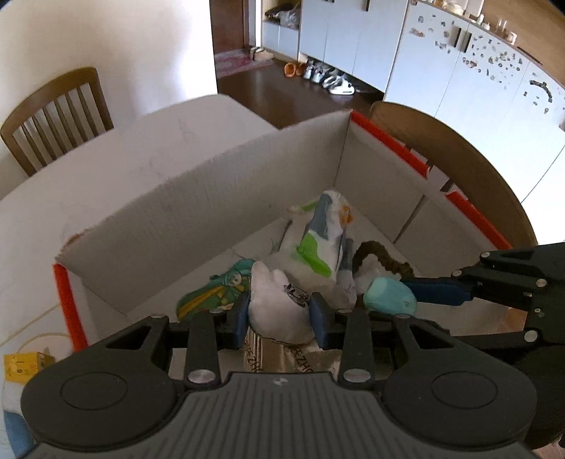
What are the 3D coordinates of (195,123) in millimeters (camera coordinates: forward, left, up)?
(386, 137, 181)

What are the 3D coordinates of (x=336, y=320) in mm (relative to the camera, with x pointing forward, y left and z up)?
(103, -23, -35)

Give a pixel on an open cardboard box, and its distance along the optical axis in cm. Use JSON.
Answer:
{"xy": [198, 211], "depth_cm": 20.3}

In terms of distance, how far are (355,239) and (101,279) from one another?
0.246 m

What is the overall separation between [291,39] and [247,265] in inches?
103.22

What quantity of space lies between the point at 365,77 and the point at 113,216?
2106 millimetres

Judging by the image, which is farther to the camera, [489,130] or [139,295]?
[489,130]

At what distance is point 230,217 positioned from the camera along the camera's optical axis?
235 mm

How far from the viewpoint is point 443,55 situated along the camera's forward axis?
108.4cm

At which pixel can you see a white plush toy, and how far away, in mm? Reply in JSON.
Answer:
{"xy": [275, 311], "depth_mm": 133}

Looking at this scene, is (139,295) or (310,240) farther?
(139,295)

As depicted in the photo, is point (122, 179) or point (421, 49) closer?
point (122, 179)

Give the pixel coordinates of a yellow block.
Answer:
(25, 365)

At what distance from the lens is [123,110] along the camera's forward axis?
3.000 feet

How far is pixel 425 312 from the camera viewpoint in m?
0.230

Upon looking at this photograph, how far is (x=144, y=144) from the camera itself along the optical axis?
1.172 feet

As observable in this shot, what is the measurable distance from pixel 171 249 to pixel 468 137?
1.799 meters

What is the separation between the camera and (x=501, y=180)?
0.312 m

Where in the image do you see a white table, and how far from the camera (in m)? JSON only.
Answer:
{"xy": [105, 169], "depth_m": 0.328}

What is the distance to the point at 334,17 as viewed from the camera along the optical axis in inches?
59.69

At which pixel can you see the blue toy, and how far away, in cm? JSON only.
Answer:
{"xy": [388, 298], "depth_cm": 15.9}

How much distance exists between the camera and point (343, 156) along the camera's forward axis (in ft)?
0.885
